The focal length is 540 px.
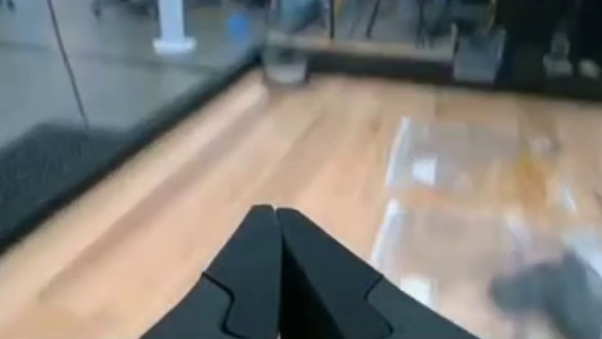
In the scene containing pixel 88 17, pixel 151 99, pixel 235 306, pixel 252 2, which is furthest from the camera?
pixel 88 17

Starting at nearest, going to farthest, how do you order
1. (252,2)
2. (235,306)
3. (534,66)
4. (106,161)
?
1. (235,306)
2. (106,161)
3. (534,66)
4. (252,2)

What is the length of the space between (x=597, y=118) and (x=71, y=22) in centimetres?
448.0

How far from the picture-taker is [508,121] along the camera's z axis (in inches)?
25.68

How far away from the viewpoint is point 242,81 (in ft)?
2.50

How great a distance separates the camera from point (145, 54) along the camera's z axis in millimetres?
3572

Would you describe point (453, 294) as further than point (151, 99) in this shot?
No

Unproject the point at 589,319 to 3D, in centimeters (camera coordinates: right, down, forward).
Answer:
(17.8, 9.3, 36.7)

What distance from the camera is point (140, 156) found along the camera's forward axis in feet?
1.80

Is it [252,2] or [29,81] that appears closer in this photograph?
[29,81]

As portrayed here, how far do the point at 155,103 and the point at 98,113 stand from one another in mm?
300

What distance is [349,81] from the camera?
2.515 ft

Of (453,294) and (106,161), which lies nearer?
(453,294)

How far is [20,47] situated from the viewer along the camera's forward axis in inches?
147.10

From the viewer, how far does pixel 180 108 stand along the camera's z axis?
25.02 inches

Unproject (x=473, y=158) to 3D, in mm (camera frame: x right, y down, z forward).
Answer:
(169, -12, 566)

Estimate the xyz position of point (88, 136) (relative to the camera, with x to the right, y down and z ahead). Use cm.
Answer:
(-38.4, -5.9, 93.7)

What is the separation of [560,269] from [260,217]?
36.9cm

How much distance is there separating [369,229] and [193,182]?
169 millimetres

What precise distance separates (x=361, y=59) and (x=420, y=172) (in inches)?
11.94

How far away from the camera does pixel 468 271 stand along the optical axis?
1.332ft

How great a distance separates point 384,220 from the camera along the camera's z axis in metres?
0.46

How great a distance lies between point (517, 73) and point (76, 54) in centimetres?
344.7
